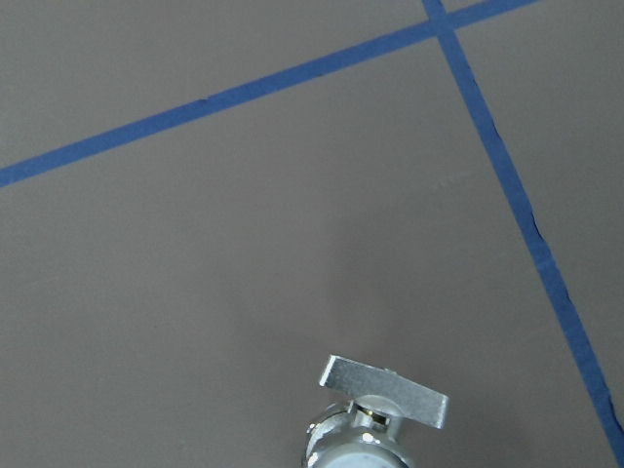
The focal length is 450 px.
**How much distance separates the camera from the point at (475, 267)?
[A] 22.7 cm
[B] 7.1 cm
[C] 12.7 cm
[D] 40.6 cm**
[A]

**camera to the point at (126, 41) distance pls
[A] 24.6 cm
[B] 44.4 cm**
[A]

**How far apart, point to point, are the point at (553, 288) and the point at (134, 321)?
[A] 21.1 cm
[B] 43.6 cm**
[A]

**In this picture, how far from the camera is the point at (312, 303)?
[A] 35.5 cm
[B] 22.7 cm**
[B]

